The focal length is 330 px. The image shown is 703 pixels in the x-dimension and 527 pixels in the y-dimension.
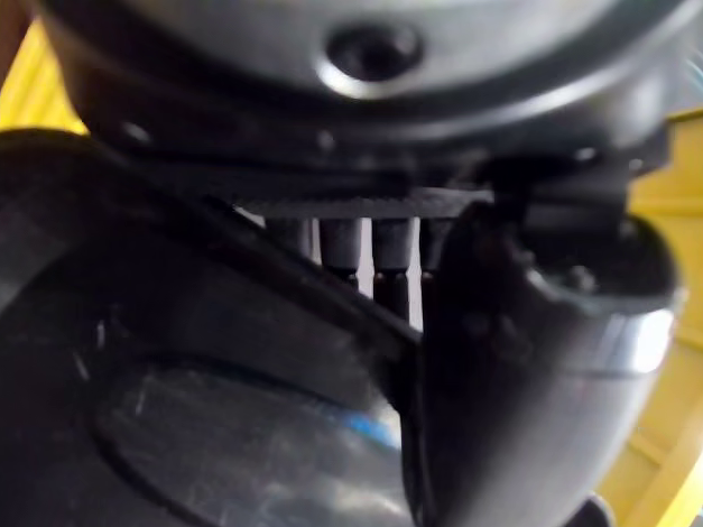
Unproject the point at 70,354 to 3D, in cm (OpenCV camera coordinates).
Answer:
(-6.3, 2.1, 7.7)

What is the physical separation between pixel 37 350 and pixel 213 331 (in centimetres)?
3.9

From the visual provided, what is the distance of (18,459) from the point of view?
0.271 feet

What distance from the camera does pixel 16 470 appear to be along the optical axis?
8.3 centimetres

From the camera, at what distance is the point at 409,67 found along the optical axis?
0.140ft

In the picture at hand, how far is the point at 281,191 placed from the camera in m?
0.064

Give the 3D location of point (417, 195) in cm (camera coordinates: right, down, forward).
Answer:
(1.2, -1.2, 6.1)

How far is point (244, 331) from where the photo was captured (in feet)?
0.254

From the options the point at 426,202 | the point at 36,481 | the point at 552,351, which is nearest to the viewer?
the point at 552,351

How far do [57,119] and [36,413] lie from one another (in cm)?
21.9

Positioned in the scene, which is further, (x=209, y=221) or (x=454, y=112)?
(x=209, y=221)

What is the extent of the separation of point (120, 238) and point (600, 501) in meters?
0.136

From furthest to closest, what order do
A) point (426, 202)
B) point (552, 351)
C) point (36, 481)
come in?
point (36, 481), point (426, 202), point (552, 351)

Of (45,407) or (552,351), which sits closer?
(552,351)

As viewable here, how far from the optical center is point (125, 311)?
7.6 centimetres

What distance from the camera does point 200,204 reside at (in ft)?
0.243

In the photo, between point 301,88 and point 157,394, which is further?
point 157,394

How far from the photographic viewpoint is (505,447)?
0.152 feet

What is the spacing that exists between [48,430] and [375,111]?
105 mm

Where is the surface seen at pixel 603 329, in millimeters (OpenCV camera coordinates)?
(29, 8, 38)

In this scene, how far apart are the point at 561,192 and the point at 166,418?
92 millimetres

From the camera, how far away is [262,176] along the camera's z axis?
0.058m
